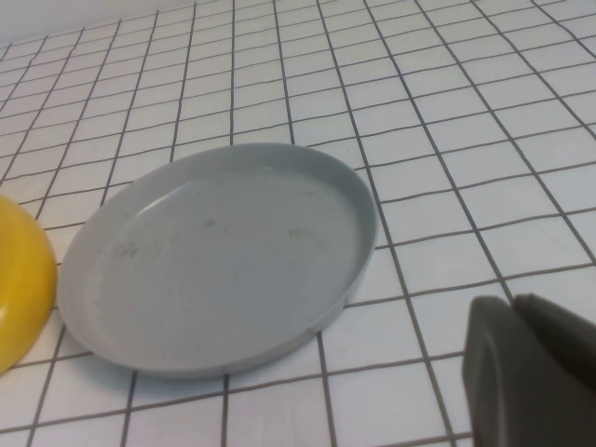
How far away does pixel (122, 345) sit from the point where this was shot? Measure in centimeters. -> 30.6 centimeters
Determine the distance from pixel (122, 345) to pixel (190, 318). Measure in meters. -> 0.038 meters
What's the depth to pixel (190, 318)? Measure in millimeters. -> 311 millimeters
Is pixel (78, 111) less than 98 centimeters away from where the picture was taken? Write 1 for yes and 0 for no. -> 1
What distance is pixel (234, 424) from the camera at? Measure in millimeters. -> 261 millimeters
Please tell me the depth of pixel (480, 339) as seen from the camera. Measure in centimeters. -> 11.0 centimeters
